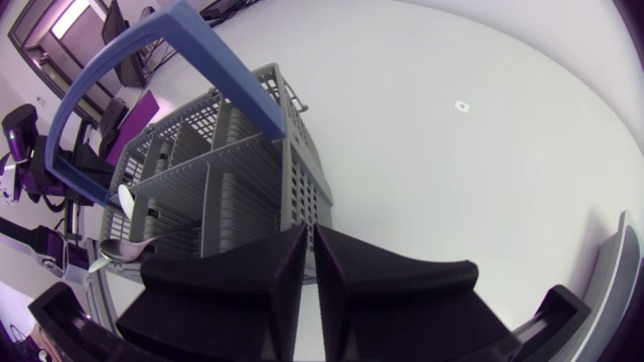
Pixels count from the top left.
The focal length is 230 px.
**Question:** What's the camera depth reading for the point at (383,306)? Reply in plain English.
**Answer:** Maybe 43 millimetres.

**Question:** What's the as-the-crow-flies distance from the point at (359,61) to the point at (406,89)? Reply in plain English.
**Answer:** Close to 94 millimetres.

**Question:** What distance is the point at (369,135) from the camera at? Reply in plain English.
**Answer:** It's 251 millimetres away.

**Question:** Distance from the point at (383,306) to the point at (350,50)? Reply in plain English.
**Answer:** Just about 374 millimetres.

